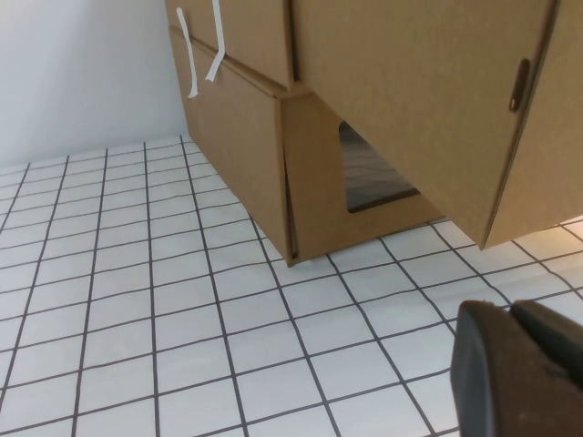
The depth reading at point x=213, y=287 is 41.8 centimetres.
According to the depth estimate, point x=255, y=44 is 36.8 centimetres from the camera.
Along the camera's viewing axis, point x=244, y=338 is 36.5 centimetres out.
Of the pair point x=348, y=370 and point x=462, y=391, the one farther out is point x=348, y=370.
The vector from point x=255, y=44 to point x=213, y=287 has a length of 17.8 centimetres.
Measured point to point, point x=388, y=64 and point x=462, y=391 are 16.9 centimetres apart.
